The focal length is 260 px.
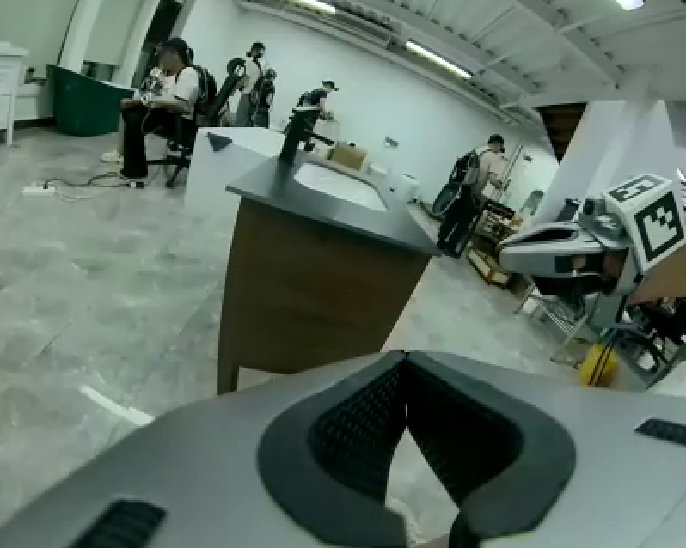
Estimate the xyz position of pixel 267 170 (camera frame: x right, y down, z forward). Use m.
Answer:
(-0.204, -0.259, 0.643)

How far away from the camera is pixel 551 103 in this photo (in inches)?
99.57

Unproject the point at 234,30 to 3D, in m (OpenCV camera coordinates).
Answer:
(-2.247, -4.223, 3.429)

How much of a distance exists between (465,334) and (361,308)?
125.7cm

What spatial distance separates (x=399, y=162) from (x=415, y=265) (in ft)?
14.628

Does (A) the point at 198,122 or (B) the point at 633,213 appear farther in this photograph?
(A) the point at 198,122

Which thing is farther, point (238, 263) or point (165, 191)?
point (165, 191)

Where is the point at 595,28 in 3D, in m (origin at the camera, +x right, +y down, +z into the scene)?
(2.196, -2.173, 0.952)

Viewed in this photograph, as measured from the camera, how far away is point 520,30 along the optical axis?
165.7cm

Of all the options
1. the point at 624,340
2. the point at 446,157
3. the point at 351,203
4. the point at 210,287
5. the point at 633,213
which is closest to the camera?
the point at 633,213

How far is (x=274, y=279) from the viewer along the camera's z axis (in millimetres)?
639

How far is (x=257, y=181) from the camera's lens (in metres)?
0.550

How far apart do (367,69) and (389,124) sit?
109.3 cm

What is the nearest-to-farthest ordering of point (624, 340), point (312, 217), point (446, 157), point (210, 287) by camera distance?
1. point (312, 217)
2. point (210, 287)
3. point (624, 340)
4. point (446, 157)

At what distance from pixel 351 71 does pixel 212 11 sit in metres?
2.670

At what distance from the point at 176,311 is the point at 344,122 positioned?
4316 mm

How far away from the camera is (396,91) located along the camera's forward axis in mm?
3853

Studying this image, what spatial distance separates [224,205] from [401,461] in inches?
72.54

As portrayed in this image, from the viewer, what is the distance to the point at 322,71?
377.1cm

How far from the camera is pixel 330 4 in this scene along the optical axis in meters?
2.604

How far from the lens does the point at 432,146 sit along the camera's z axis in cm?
428.4

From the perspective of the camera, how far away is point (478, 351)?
1.531 meters

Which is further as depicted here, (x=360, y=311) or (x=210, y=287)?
(x=210, y=287)
